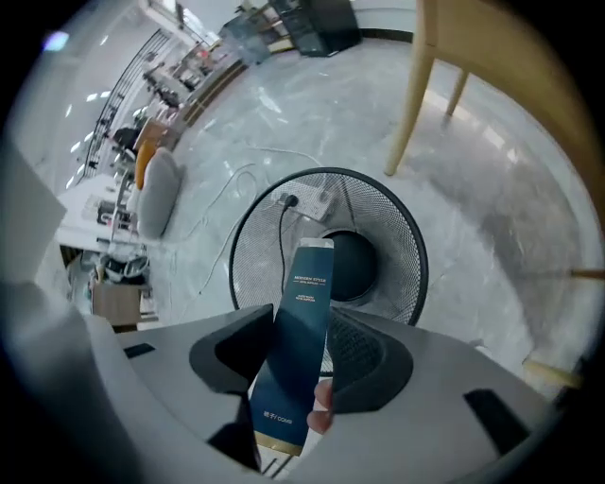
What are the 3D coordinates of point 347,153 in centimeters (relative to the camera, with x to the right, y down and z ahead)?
(14.6, -28.1, 41.5)

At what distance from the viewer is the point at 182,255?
0.79 metres

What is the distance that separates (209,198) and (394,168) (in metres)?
0.90

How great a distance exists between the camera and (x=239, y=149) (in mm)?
688

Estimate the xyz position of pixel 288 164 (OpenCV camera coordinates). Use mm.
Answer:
(-53, -286, 509)

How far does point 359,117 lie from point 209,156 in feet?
3.38

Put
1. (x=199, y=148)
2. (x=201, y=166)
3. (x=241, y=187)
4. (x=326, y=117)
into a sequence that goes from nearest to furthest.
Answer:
(x=326, y=117)
(x=241, y=187)
(x=201, y=166)
(x=199, y=148)

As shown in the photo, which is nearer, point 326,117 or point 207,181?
point 326,117

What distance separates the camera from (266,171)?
1.823 ft

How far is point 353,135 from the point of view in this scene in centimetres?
41.5

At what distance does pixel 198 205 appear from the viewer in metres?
0.79

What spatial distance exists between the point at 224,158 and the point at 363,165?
0.81 m

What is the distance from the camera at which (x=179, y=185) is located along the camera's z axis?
1057mm

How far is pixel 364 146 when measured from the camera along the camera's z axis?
1.288 ft

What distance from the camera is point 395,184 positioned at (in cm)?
34.1

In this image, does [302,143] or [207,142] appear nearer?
[302,143]

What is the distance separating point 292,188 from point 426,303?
0.50m

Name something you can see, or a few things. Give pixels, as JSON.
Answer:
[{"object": "black mesh trash bin", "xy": [397, 235]}]
